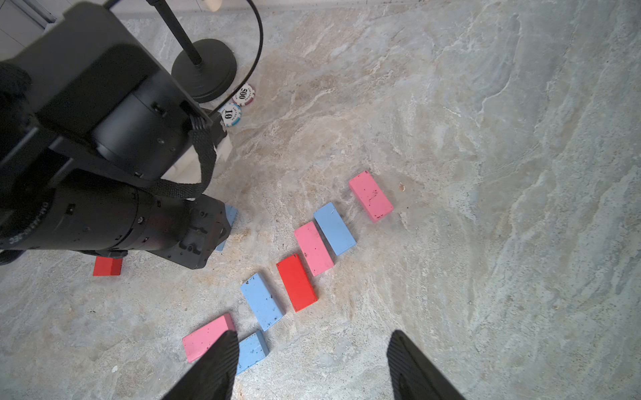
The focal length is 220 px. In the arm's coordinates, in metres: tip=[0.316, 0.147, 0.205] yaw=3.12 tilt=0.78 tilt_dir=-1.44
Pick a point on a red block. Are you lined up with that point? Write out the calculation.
Red block: at (299, 288)
Spot straight below the gripper: (336, 305)
Gap right in the picture ~ -0.044 m
Gap up in the picture ~ 0.018 m
Picture right, in the arm's axes = (cos(yaw), sin(yaw)) = (cos(3.12), sin(3.12)) = (-1.000, 0.022)
Picture up, in the arm's axes = (-sin(yaw), cos(yaw)) = (-0.022, -1.000)
Move = gap right * picture right + gap up * picture up = -0.044 * (-1.000, 0.022) + 0.018 * (-0.022, -1.000) = (0.044, -0.019) m
New position = tip + move = (0.316, 0.147) + (0.044, -0.019) = (0.360, 0.128) m
Distance to move = sqrt(0.044**2 + (-0.019)**2) = 0.048 m
Lined up (within 0.02 m)? 0.048 >= 0.02, so no
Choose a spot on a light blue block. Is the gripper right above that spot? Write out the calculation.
Light blue block: at (254, 350)
Spot straight below the gripper: (336, 305)
Gap right in the picture ~ -0.097 m
Gap up in the picture ~ -0.048 m
Picture right, in the arm's axes = (cos(yaw), sin(yaw)) = (cos(3.12), sin(3.12)) = (-1.000, 0.022)
Picture up, in the arm's axes = (-sin(yaw), cos(yaw)) = (-0.022, -1.000)
Move = gap right * picture right + gap up * picture up = -0.097 * (-1.000, 0.022) + (-0.048) * (-0.022, -1.000) = (0.098, 0.046) m
New position = tip + move = (0.316, 0.147) + (0.098, 0.046) = (0.414, 0.193) m
Distance to move = sqrt(0.098**2 + 0.046**2) = 0.108 m
Lined up (within 0.02 m)? 0.108 >= 0.02, so no
